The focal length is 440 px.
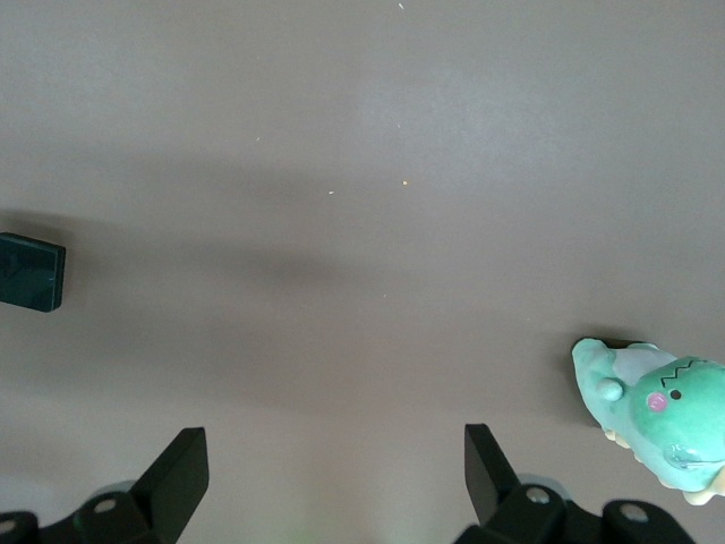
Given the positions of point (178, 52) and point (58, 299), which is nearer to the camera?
point (178, 52)

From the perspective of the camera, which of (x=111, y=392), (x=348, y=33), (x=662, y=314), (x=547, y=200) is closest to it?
(x=348, y=33)

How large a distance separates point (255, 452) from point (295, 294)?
0.777 feet

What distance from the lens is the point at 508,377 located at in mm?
551

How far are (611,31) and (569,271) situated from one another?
0.253 meters

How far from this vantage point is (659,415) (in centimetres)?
39.5

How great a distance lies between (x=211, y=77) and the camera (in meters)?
0.462

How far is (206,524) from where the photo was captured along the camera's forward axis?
2.067 feet

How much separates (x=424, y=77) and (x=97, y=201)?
0.393 metres

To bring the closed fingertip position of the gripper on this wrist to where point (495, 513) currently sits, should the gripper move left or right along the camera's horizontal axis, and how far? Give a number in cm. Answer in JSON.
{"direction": "right", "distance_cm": 4.1}

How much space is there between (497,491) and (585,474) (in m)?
0.584

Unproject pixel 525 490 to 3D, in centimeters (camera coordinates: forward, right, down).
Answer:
(10.7, 3.9, 5.3)

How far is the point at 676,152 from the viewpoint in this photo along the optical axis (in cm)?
47.0

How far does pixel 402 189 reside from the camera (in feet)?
1.609

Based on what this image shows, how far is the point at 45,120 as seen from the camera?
1.571 ft

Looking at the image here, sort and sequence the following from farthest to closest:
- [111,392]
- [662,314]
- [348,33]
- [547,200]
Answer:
[111,392] > [662,314] > [547,200] > [348,33]

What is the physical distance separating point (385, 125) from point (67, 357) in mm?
494

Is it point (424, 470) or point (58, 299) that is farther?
point (424, 470)

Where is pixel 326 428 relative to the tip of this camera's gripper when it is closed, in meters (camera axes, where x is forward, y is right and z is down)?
(0.415, -0.040, 0.146)

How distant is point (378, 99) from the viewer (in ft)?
1.523

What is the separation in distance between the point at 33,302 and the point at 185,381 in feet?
0.660

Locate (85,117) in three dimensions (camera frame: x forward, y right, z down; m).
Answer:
(0.477, -0.307, -0.172)

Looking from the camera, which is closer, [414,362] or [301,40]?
[301,40]

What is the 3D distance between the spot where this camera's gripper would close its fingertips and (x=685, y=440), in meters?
0.372

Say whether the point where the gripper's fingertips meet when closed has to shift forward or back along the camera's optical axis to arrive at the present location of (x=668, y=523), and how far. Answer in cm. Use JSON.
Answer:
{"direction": "back", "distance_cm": 7.1}

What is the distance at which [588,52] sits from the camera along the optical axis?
44.6cm

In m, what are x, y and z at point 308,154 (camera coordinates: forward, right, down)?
(0.482, -0.062, -0.131)
